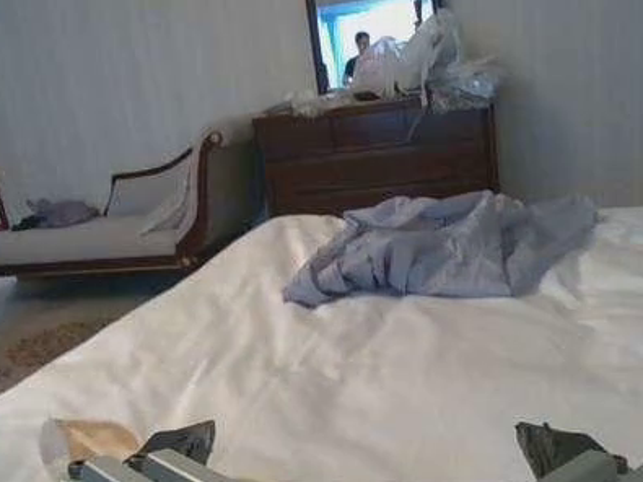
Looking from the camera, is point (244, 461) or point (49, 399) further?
point (49, 399)

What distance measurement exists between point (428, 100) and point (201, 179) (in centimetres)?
113.2

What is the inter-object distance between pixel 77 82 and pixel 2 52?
55.1 cm

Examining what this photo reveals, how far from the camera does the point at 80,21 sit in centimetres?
389.8

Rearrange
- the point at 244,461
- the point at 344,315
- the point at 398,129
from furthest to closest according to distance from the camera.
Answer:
1. the point at 398,129
2. the point at 344,315
3. the point at 244,461

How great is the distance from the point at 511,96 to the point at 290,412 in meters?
2.967

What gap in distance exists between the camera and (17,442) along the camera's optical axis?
0.703m

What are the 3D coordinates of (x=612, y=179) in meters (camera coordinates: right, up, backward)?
(1.500, 0.312, -3.262)

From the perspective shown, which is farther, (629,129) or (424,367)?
(629,129)

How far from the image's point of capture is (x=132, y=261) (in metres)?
3.334

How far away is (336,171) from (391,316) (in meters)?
2.267

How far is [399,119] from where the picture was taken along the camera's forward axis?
3008 mm

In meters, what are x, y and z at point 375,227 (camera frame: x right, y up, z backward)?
(0.102, 0.024, -1.204)

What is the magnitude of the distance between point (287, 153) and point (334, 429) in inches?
104.51

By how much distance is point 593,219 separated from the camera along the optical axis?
1.340 meters

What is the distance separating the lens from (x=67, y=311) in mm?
3511

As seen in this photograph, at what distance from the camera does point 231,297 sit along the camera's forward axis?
1.155 metres

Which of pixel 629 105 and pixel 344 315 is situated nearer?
pixel 344 315

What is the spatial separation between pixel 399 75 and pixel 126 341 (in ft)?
7.938

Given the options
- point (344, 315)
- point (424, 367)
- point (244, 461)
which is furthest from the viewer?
point (344, 315)

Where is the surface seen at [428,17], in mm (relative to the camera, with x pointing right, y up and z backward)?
(509, 1052, -3071)

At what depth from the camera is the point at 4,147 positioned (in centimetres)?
427.9

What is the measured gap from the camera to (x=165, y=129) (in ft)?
12.836
